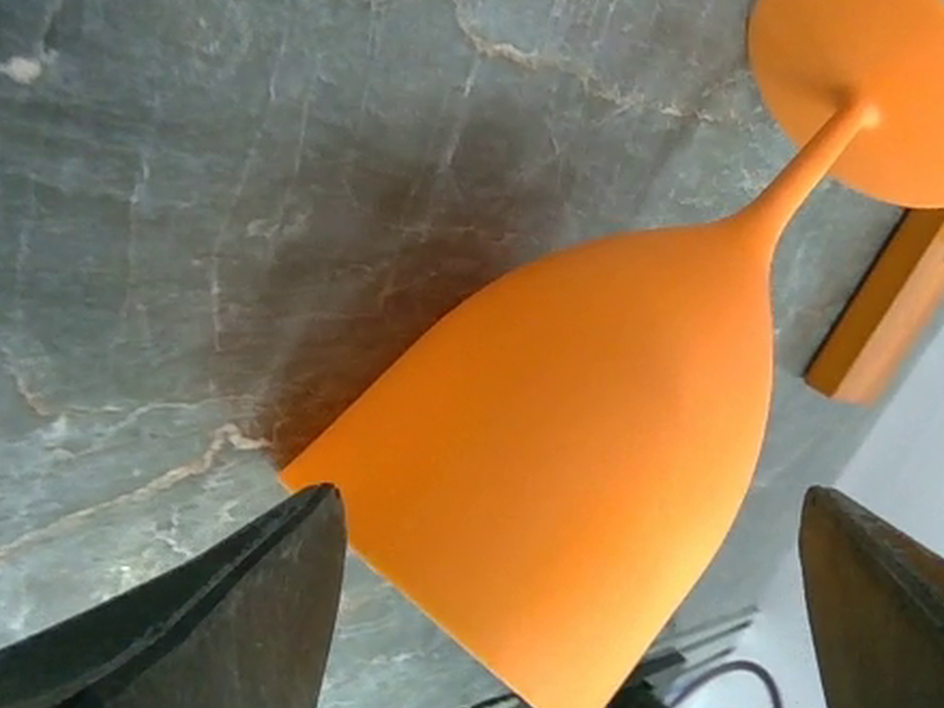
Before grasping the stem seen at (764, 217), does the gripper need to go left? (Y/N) N
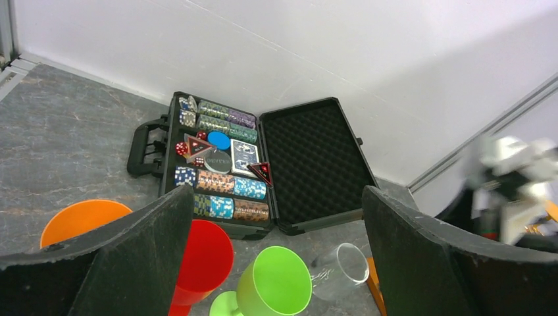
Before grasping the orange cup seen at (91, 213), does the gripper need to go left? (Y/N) Y
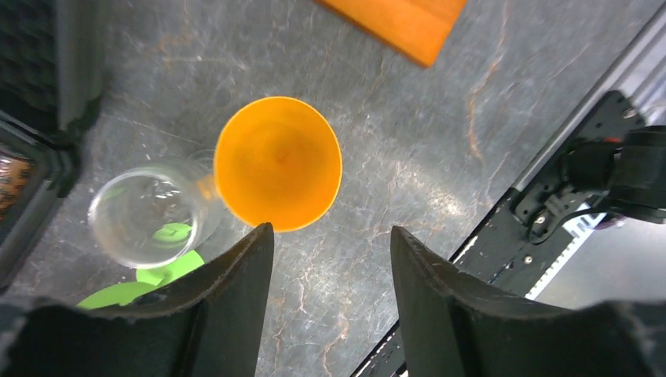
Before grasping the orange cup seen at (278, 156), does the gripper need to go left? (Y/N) Y
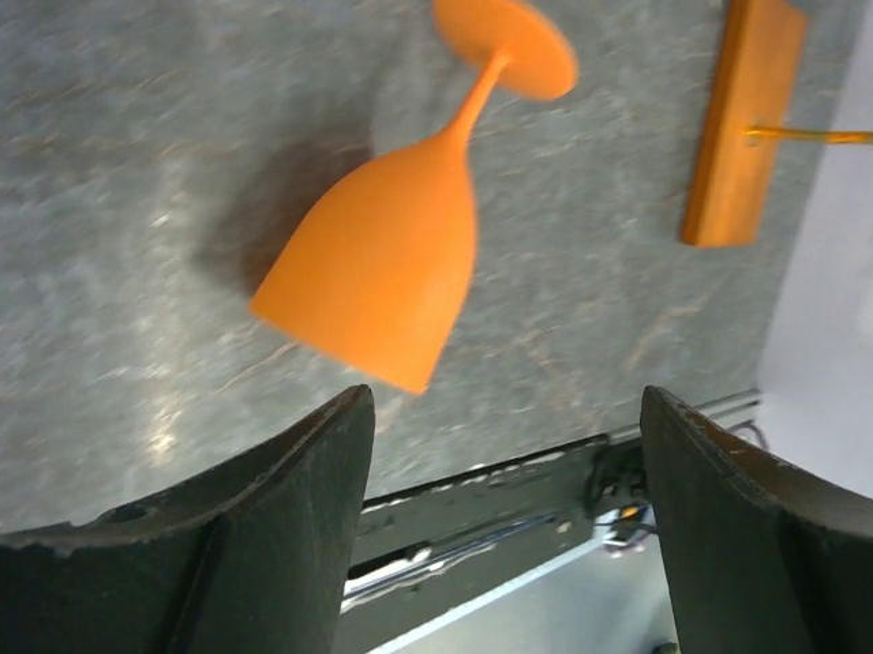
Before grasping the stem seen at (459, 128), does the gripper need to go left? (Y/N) Y
